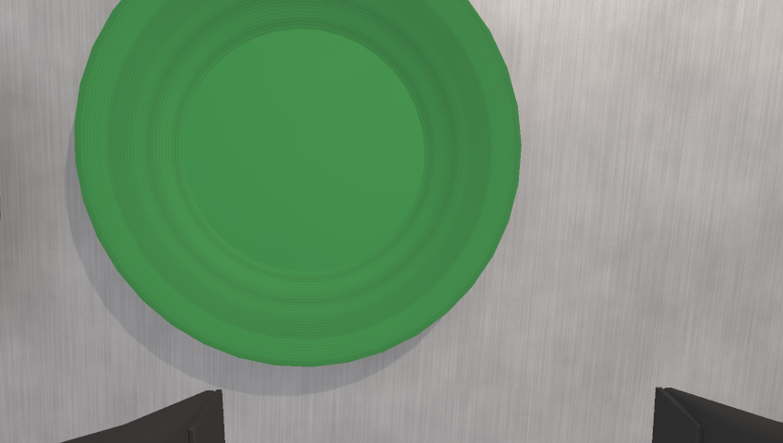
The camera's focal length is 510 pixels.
**Work out where to send the fingers, relative to themselves, to reach the plate near [298, 167]. Report lengths in m. Round it.**
0.06 metres left, 0.05 metres up, 0.17 metres forward

**How far left or right should I steer the arm to line up with the spot at [373, 267] (m)? Round it.**
0.02 metres left

**The spot at [255, 339] is on the left or the right of the end effector?**
left

